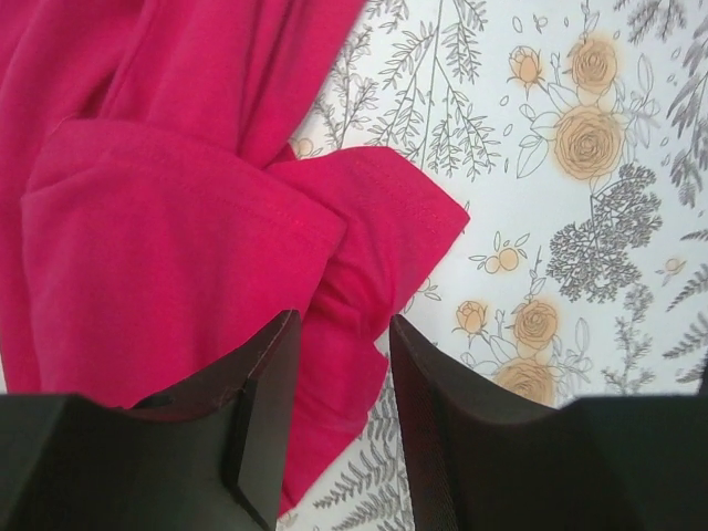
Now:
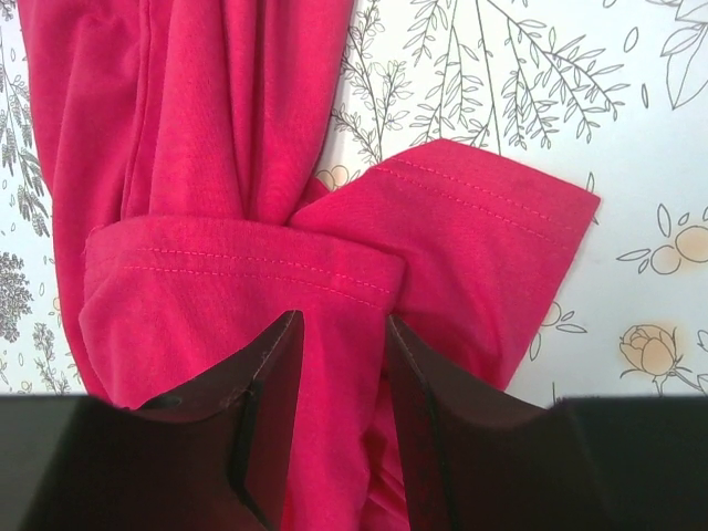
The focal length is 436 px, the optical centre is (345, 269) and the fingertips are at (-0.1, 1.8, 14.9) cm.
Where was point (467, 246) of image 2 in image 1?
[388, 225]
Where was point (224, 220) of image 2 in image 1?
[224, 153]
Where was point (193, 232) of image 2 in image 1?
[195, 154]
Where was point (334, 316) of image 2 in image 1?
[290, 252]
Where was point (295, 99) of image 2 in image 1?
[298, 77]
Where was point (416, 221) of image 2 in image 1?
[360, 199]
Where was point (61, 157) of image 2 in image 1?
[34, 29]
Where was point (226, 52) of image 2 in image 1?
[255, 18]
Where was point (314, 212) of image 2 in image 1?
[291, 169]
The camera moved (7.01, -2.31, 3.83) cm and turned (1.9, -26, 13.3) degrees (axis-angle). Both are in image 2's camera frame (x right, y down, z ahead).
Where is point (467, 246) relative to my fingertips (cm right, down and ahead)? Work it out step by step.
Match in image 1: (388, 225)
Lens distortion: small
Corrected for the turn = (388, 225) rotated by (-1.9, 26, -13.3) degrees = (598, 198)
Shift in x = 598 - 467 = 131 px
Pixels from centre = 598 - 345 = 253 px
Depth = (focal length * move right - pixels from centre * move ahead) / shift = (436 * 7.01 - 253 * 3.83) / 131 = (3056.36 - 968.99) / 131 = 2087.37 / 131 = 15.9 cm
Right of the camera = (x - centre x) * depth / focal length = (467 - 345) * 15.9 / 436 = 4.4 cm
Down from the camera = (y - centre y) * depth / focal length = (246 - 269) * 15.9 / 436 = -0.8 cm
From the fingertips = (right, down, depth) - fingertips = (4.4, -0.8, 15.9) - (-0.1, 1.8, 14.9) = (4.5, -2.6, 1.0) cm
Between the fingers? no
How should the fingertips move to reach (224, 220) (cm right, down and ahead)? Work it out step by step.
Match in image 1: (224, 153)
Lens distortion: small
Corrected for the turn = (224, 153) rotated by (-1.9, 26, -13.3) degrees = (403, 179)
Shift in x = 403 - 224 = 179 px
Pixels from centre = 403 - 345 = 58 px
Depth = (focal length * move right - pixels from centre * move ahead) / shift = (436 * 7.01 - 58 * 3.83) / 179 = (3056.36 - 222.14) / 179 = 2834.22 / 179 = 15.8 cm
Right of the camera = (x - centre x) * depth / focal length = (224 - 345) * 15.8 / 436 = -4.4 cm
Down from the camera = (y - centre y) * depth / focal length = (220 - 269) * 15.8 / 436 = -1.8 cm
From the fingertips = (right, down, depth) - fingertips = (-4.4, -1.8, 15.8) - (-0.1, 1.8, 14.9) = (-4.3, -3.6, 0.9) cm
Between the fingers? no
